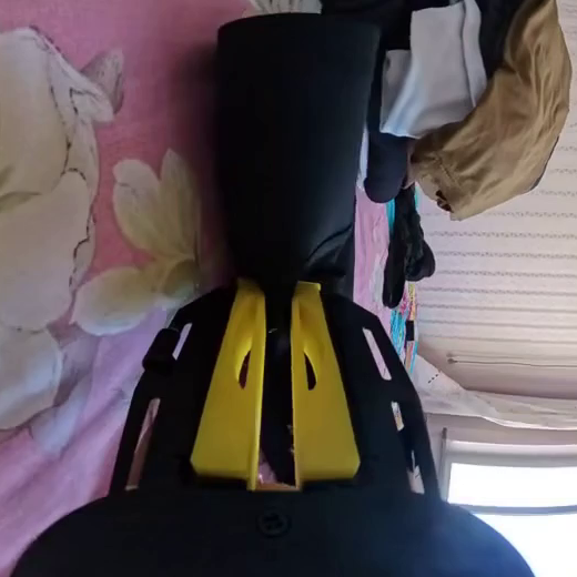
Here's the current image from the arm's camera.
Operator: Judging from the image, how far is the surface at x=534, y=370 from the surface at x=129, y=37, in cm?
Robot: 269.9cm
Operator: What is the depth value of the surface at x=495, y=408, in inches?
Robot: 75.2in
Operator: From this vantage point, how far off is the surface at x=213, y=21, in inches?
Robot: 4.7in
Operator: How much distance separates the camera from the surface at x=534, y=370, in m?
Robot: 1.871m
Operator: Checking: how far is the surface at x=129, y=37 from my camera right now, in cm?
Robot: 8.2cm
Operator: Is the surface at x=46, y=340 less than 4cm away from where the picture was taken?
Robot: No
